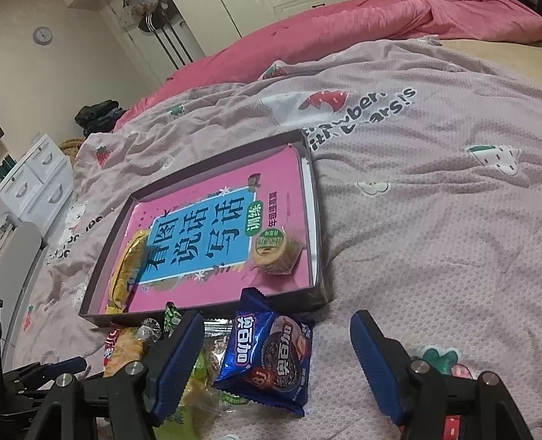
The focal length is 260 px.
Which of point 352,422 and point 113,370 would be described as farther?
point 113,370

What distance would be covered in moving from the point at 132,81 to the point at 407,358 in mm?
3527

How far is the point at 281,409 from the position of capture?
144 millimetres

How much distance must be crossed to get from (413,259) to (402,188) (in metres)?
0.08

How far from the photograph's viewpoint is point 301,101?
387 mm

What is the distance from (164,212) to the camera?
0.37 meters

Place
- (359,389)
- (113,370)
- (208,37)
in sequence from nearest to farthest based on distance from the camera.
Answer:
1. (359,389)
2. (113,370)
3. (208,37)

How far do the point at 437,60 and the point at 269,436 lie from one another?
1.877ft

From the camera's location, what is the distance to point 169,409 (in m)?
0.06

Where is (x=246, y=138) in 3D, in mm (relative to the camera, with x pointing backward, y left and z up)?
(-426, 41, 137)

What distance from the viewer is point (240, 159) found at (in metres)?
0.36

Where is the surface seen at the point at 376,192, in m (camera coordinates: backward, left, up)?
(-0.229, -0.098, 0.028)

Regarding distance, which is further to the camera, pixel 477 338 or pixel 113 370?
pixel 113 370

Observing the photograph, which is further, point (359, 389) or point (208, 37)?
point (208, 37)

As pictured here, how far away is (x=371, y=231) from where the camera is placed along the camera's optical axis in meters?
0.21

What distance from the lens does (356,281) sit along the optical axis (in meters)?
0.18

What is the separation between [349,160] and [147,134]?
1.779 ft

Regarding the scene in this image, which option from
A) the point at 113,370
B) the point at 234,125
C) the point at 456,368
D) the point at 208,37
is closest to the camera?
the point at 456,368

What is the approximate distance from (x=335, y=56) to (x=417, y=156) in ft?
1.23

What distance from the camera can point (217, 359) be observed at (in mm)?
157

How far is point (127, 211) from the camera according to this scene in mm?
390

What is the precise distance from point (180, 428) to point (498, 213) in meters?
0.31

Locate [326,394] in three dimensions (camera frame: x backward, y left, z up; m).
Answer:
(-0.141, -0.036, -0.114)
